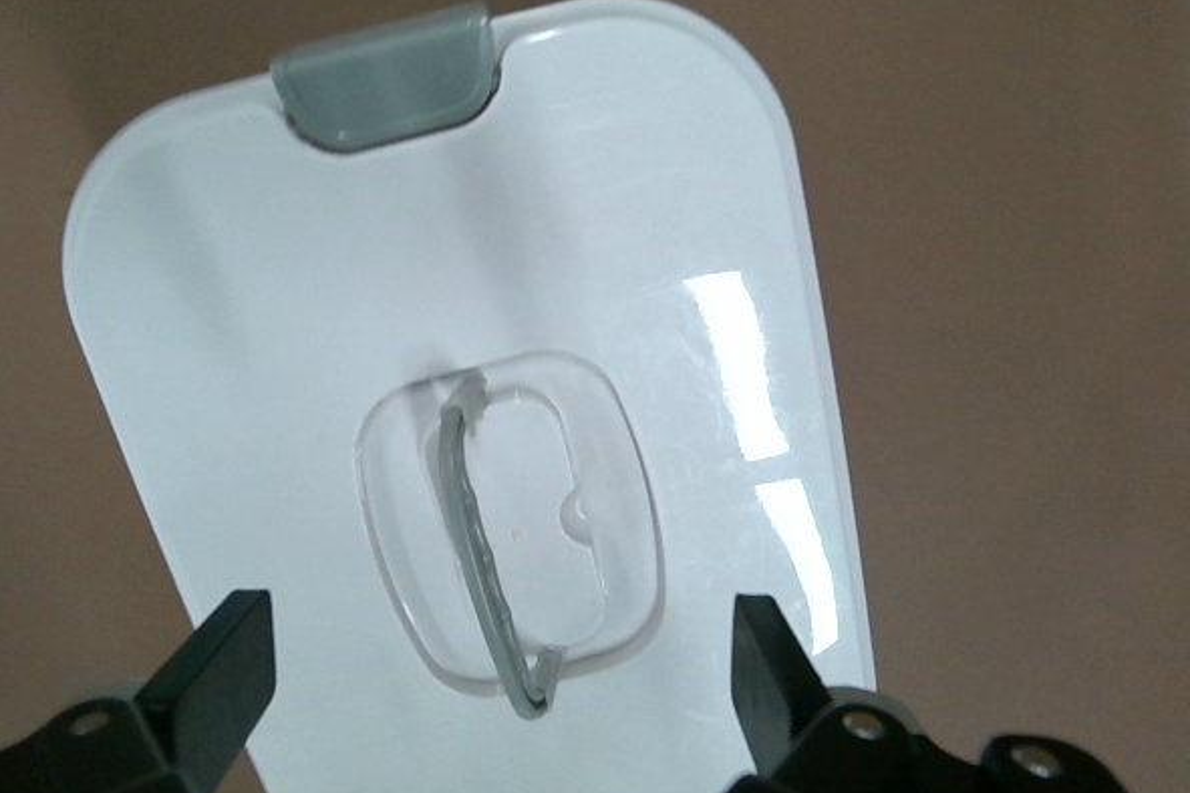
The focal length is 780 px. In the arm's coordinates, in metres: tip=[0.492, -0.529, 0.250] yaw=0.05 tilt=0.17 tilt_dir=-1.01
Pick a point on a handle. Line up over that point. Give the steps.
Handle: at (474, 544)
Spot straight below the gripper: (495, 459)
Gap right in the image ≈ -0.008 m
Gap up in the image ≈ -0.030 m
Image right, in the arm's axes = (cos(yaw), sin(yaw)) = (cos(0.05), sin(0.05)) = (0.999, 0.050)
Image up, in the arm's axes = (-sin(yaw), cos(yaw)) = (-0.050, 0.999)
Move = gap right · image right + gap up · image up = -0.008 · (0.999, 0.050) + (-0.030) · (-0.050, 0.999) = (-0.006, -0.030) m
Target = tip + move = (0.492, -0.529) + (-0.006, -0.030) = (0.486, -0.559) m
Distance to move = √((-0.006)² + (-0.030)²) = 0.031 m
Lined up before the move (within 0.02 m)? 0.031 ≥ 0.02, so no
